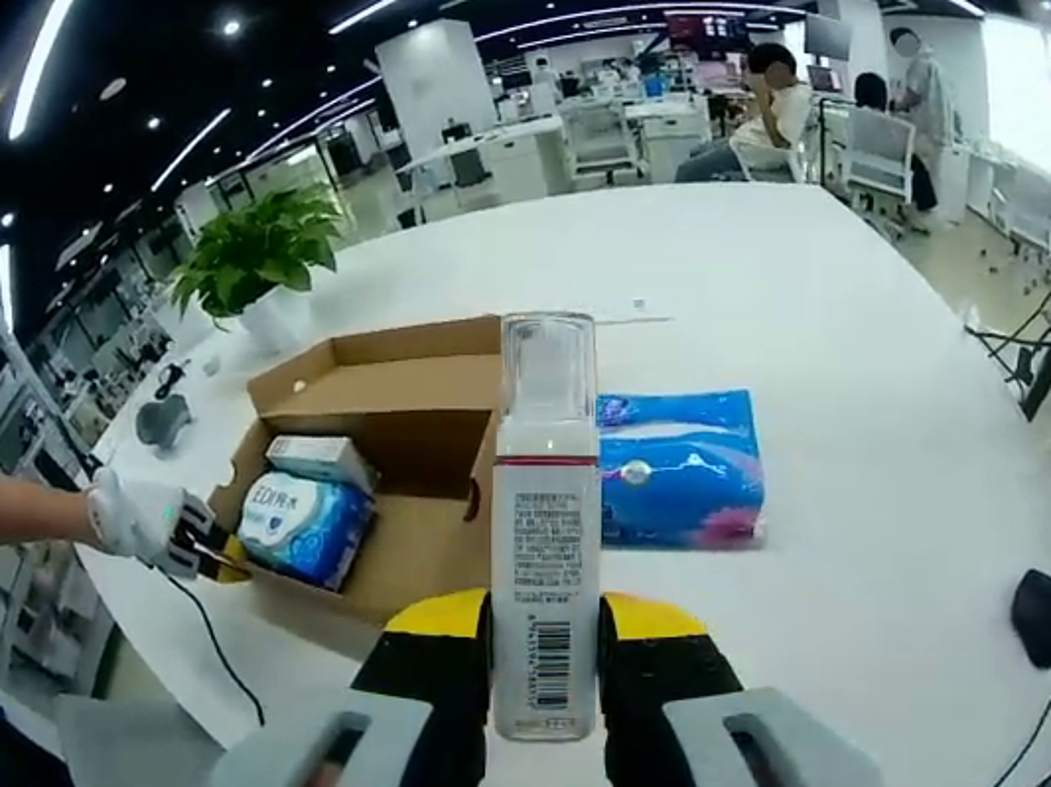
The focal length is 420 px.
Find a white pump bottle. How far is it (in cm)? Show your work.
Pixel: (545, 539)
Opposite edges: (493, 527), (600, 527)
Size in the image = 600 - 493 = 107 px
Physical size ≈ 2.6 cm
Distance = focal length × physical size / size in the image = 420 × 2.6 / 107 = 10.2 cm
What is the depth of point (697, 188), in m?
0.815
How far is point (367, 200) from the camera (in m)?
4.552
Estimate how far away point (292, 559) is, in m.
0.282
